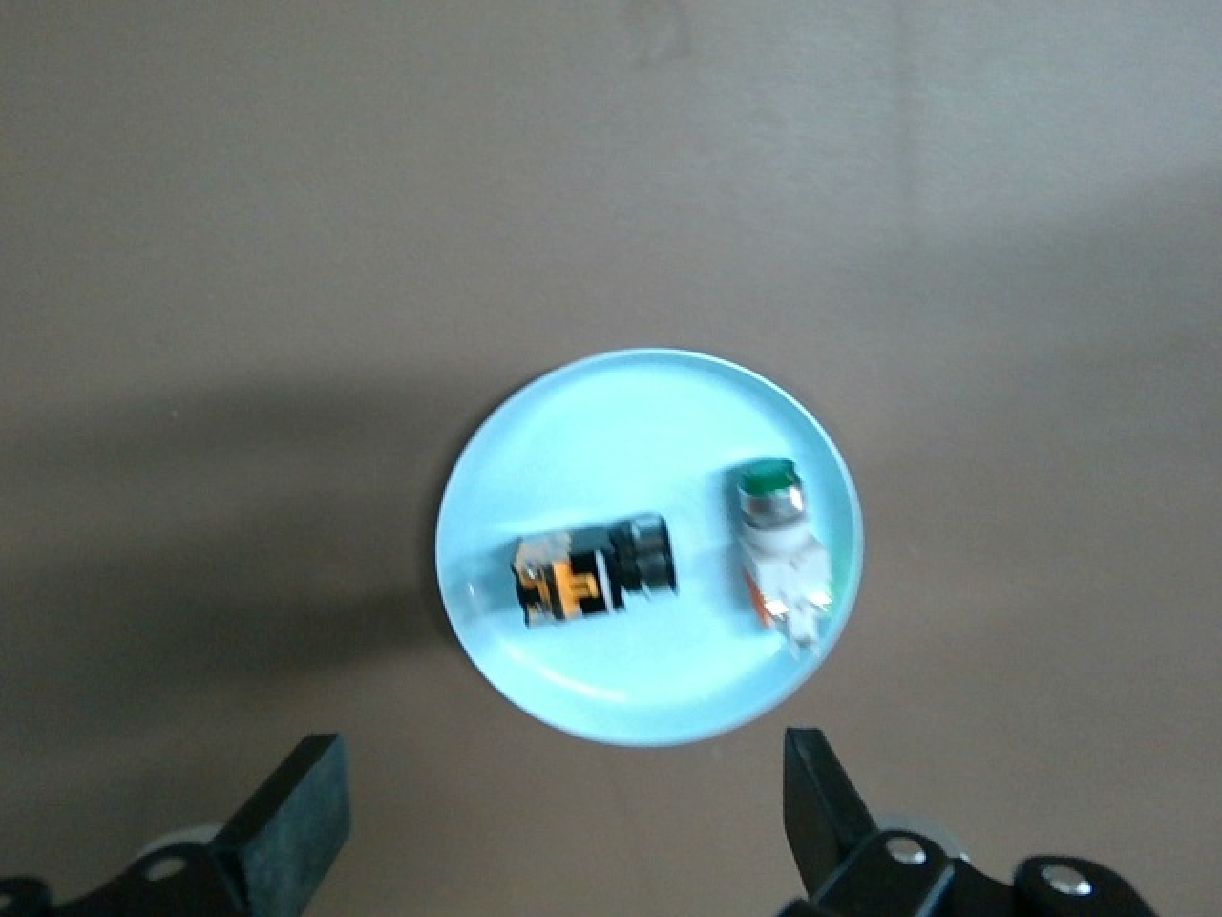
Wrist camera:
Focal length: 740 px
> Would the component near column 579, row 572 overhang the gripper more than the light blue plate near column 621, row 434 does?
no
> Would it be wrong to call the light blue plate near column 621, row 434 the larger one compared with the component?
no
